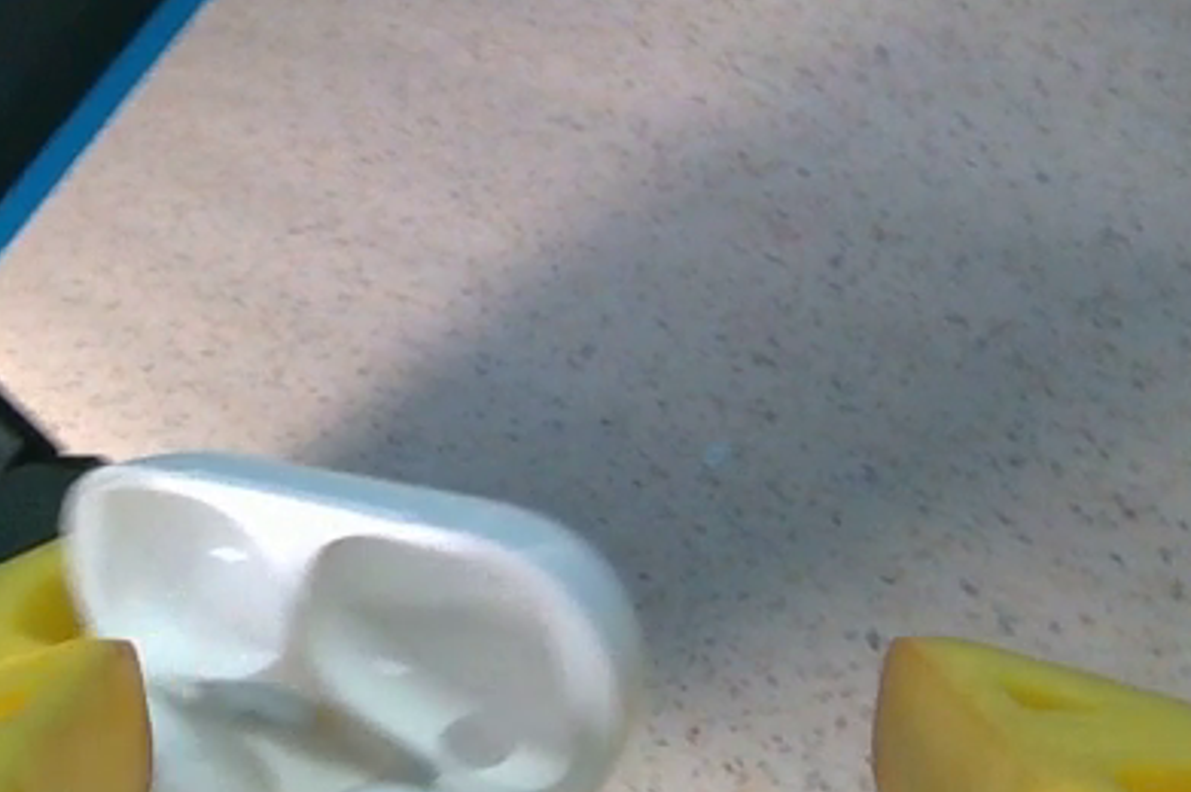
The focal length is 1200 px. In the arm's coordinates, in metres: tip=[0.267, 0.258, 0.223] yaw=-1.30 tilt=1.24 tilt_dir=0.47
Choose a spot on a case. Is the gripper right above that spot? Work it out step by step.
Case: pixel (354, 662)
Going straight down, the gripper lands at: (509, 701)
Gap right in the picture ≈ -0.012 m
Gap up in the picture ≈ 0.003 m
Picture right, in the arm's axes = (cos(yaw), sin(yaw)) = (cos(-1.30), sin(-1.30)) = (0.267, -0.964)
Picture up, in the arm's axes = (-sin(yaw), cos(yaw)) = (0.964, 0.267)
Move = gap right · picture right + gap up · picture up = -0.012 · (0.267, -0.964) + 0.003 · (0.964, 0.267) = (0.000, 0.012) m
Goal = tip + move = (0.267, 0.258) + (0.000, 0.012) = (0.267, 0.270) m
Length of the move = √(0.000² + 0.012²) = 0.012 m
Lined up (within 0.02 m)? 0.012 < 0.02, so yes
